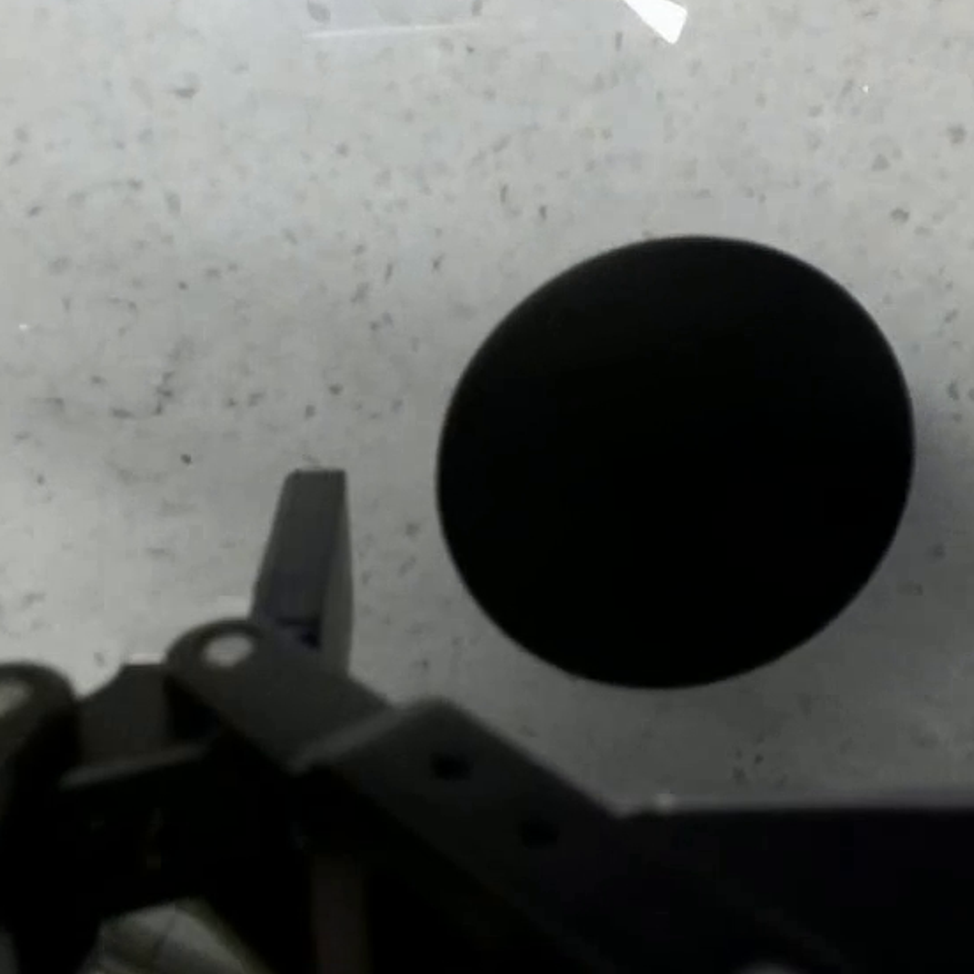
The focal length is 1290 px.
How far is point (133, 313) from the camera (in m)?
0.21
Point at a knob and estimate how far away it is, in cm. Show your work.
Pixel: (674, 464)
Endpoints: (504, 633), (846, 290)
Size in pixels = √((846 − 504)² + (633 − 290)²) = 484 px
Physical size ≈ 5.7 cm
Distance = focal length × physical size ÷ size in pixels = 1290 × 5.7 ÷ 484 = 15.2 cm
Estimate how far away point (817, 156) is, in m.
0.21
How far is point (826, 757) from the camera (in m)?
0.24
